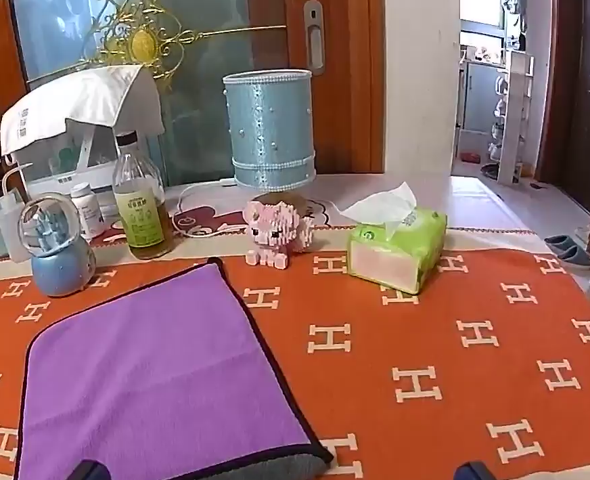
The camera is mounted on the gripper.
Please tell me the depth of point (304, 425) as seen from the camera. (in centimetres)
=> That's 34.2 cm.
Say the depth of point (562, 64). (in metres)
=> Approximately 2.526 m.
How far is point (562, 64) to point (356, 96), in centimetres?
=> I'd say 280.8 cm.
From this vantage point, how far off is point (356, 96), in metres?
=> Roughly 0.831 m from the viewpoint.
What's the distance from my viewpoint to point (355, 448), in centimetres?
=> 32.0 cm from the camera.
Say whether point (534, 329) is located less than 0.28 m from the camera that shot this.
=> no
